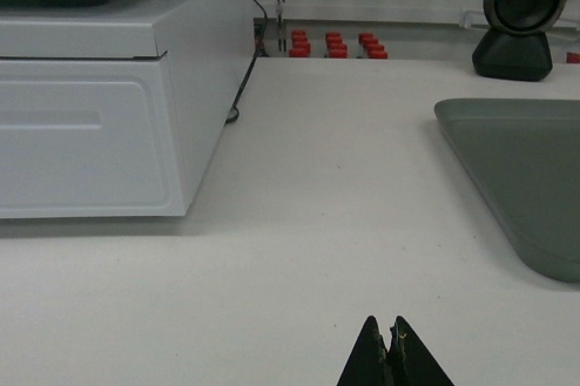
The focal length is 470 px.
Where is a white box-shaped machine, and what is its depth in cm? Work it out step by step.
Position in the image: (93, 107)
Edge pixels: (104, 5), (107, 215)
Apparent span = sqrt((107 - 104)^2 + (215 - 5)^2) = 210 px
True span ≈ 11.0 cm
Depth = focal length * true span / apparent span = 470 * 11.0 / 210 = 24.6 cm
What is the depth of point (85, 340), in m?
0.21
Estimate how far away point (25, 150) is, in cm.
23.9
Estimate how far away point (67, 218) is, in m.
0.29
